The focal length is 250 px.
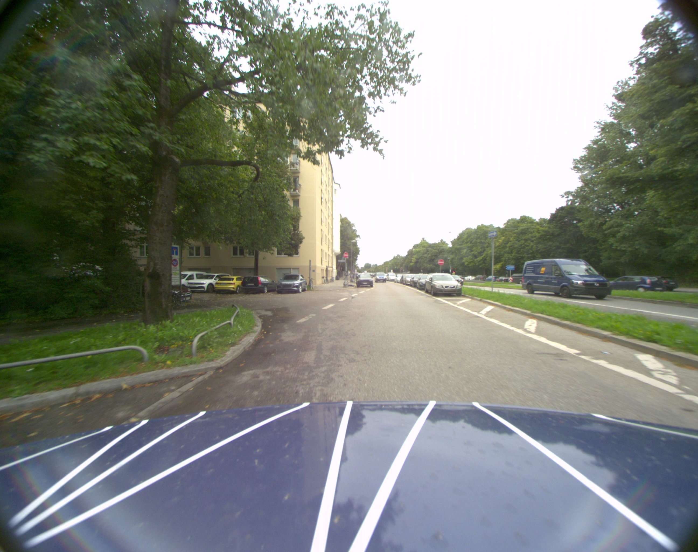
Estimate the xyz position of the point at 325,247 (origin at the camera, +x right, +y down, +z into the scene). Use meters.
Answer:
(-3.83, -4.66, 37.09)

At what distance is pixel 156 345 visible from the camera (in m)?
4.93

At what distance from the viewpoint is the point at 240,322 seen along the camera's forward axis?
7.40 metres

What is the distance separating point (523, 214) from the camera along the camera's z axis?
70166 millimetres

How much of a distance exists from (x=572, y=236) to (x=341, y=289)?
46.9 m

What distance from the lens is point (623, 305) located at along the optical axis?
39.4 ft

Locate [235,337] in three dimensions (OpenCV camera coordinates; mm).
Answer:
(-2657, 1344, 5670)

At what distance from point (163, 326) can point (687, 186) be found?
72.9ft

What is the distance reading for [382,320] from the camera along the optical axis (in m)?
8.32

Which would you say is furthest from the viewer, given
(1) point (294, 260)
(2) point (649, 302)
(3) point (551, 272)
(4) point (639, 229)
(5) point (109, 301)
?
(4) point (639, 229)

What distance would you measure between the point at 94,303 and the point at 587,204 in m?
54.3

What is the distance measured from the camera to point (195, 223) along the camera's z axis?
14484mm

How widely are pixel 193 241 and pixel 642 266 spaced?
5492 cm

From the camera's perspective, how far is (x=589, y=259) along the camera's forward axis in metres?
42.1

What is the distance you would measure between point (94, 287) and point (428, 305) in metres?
13.0

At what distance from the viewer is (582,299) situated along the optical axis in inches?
557

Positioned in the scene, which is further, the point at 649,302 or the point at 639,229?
the point at 639,229

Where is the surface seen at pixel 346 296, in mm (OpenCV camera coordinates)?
(-303, 1230, 17368)

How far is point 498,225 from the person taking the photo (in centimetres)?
7668

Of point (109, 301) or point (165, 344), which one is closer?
point (165, 344)

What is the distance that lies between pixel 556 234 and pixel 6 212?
2516 inches

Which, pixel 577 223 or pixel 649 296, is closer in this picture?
pixel 649 296

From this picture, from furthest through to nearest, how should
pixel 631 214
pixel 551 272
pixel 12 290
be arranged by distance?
pixel 631 214 > pixel 551 272 > pixel 12 290
